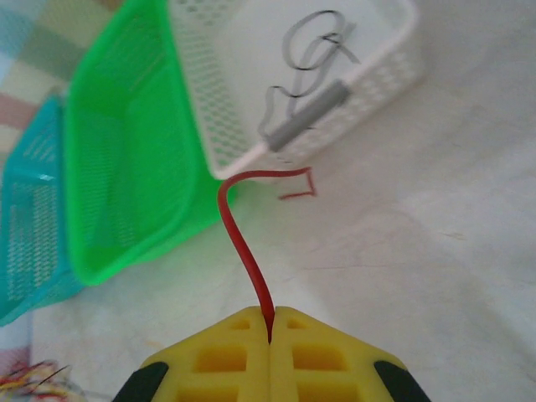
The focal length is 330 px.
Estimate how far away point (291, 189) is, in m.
0.359
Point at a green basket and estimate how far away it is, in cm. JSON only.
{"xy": [142, 188], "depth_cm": 53.0}
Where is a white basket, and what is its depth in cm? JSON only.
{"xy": [229, 41], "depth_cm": 46.1}
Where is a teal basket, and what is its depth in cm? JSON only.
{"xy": [45, 265], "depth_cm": 65.1}
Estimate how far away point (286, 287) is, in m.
0.342
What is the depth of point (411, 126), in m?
0.291
